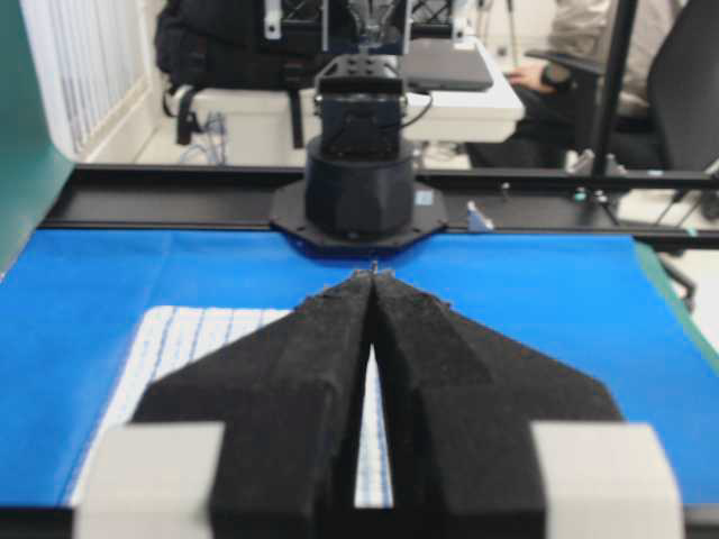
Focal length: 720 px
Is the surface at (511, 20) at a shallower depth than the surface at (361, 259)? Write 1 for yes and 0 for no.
0
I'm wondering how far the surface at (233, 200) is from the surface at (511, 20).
Somewhere around 254 cm.
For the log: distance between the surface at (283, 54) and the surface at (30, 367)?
My estimate is 142 cm.
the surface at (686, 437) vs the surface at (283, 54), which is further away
I think the surface at (283, 54).
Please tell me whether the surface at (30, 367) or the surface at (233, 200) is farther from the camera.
It's the surface at (233, 200).
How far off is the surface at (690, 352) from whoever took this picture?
I'd say 10 cm.
